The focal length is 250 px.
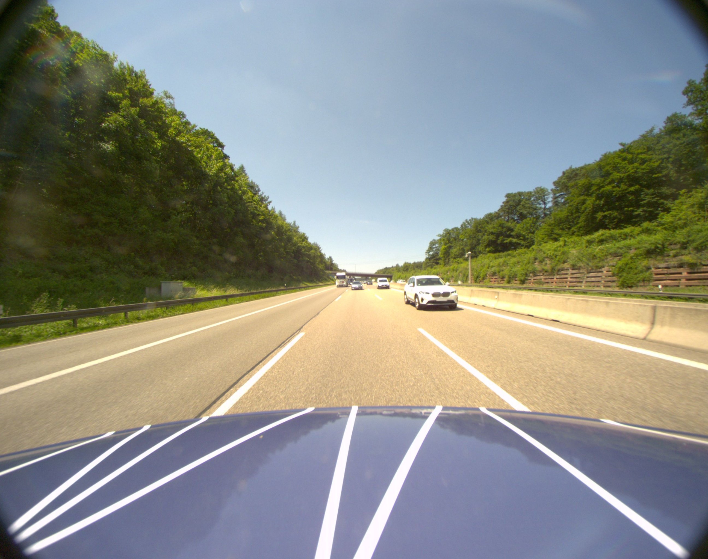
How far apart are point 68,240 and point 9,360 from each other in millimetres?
15143

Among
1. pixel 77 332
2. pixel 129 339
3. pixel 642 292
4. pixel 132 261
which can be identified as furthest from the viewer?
pixel 642 292

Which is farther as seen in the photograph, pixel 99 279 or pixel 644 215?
pixel 644 215

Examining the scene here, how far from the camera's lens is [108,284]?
45.4 ft

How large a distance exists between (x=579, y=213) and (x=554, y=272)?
1098 inches

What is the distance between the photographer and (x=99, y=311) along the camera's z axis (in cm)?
1156

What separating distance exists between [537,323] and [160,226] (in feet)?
92.6

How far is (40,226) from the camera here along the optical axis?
46.6 ft

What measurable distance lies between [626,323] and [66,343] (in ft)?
51.3

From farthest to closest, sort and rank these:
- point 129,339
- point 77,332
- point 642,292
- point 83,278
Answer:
point 642,292 → point 83,278 → point 77,332 → point 129,339

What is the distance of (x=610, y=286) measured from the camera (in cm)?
2897

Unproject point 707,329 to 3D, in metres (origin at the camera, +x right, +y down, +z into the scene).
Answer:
(6.57, 0.88, 4.63)

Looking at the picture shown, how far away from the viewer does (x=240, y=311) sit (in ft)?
48.6

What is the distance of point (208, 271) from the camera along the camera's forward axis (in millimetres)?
27837

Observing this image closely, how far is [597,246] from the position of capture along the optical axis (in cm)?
3141

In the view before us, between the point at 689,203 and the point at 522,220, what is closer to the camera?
the point at 689,203

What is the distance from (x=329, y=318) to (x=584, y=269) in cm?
3791

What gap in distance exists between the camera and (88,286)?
12548mm

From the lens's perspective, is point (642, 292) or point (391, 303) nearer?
point (391, 303)

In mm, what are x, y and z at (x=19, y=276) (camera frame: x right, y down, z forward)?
(-14542, -246, 10777)

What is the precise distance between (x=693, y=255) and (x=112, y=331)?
136ft

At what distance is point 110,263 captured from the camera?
1654 centimetres

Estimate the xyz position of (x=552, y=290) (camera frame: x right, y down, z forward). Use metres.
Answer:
(25.77, 1.05, 32.42)
